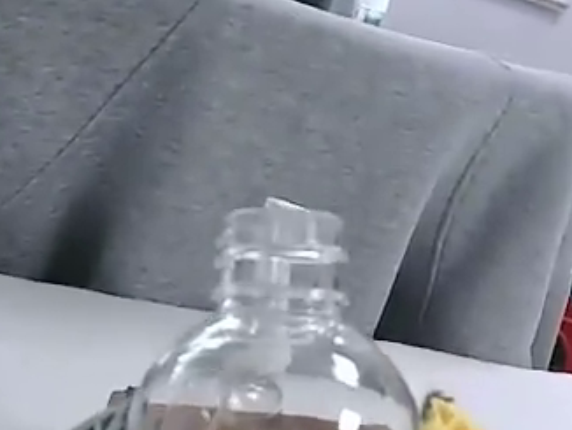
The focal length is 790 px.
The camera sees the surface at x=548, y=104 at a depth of 53 cm.
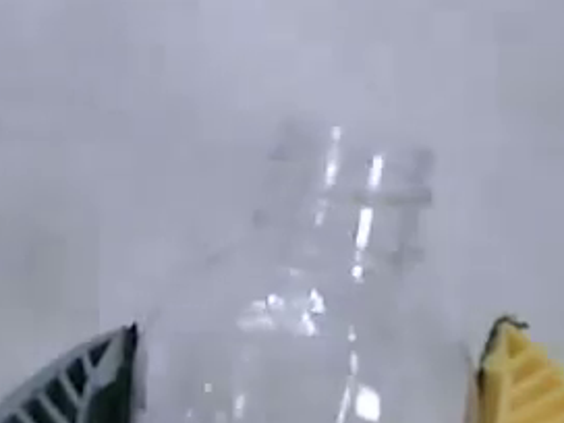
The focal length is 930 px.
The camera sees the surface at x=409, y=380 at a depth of 12 cm.
